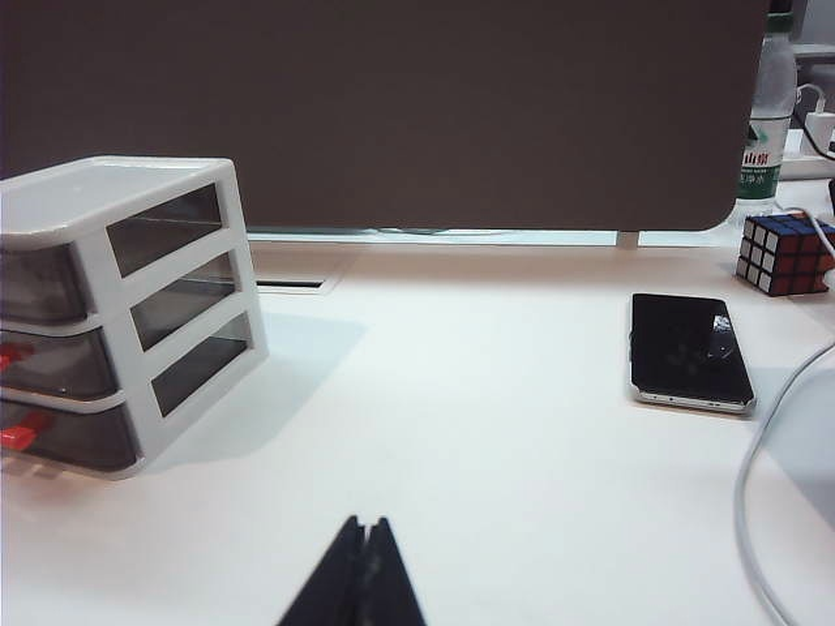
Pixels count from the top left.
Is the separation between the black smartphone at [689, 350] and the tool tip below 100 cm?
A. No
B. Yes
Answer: B
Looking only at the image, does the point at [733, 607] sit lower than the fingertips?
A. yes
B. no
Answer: A
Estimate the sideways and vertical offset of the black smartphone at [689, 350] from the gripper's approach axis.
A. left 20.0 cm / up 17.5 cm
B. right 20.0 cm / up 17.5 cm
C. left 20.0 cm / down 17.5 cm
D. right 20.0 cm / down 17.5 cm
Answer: D
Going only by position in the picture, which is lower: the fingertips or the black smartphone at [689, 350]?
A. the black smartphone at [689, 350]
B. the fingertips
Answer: B
